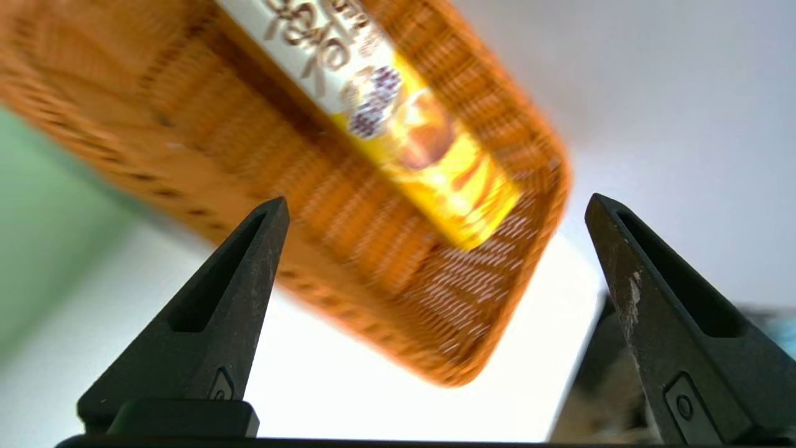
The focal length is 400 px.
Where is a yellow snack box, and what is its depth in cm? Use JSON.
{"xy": [398, 118], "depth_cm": 23.6}
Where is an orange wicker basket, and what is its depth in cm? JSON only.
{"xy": [386, 261], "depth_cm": 30.6}
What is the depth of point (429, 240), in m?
0.324
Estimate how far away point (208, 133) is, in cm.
25.0
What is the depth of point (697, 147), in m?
0.276
